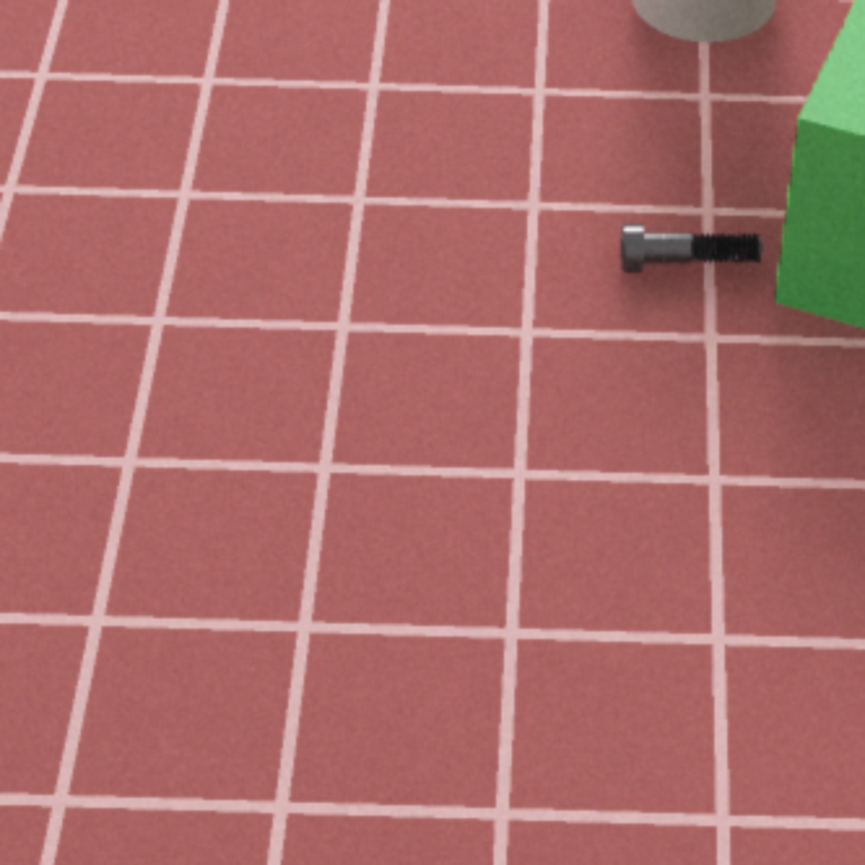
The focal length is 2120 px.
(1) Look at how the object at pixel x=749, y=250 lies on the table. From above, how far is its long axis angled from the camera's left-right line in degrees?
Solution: 1
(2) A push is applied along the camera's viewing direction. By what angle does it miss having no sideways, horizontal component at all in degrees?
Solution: 41
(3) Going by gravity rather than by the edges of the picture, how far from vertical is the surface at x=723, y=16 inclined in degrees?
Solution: 0
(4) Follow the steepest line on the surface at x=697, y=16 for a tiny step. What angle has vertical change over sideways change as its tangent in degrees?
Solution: 90
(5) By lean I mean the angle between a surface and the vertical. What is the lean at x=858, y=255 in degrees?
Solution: 0
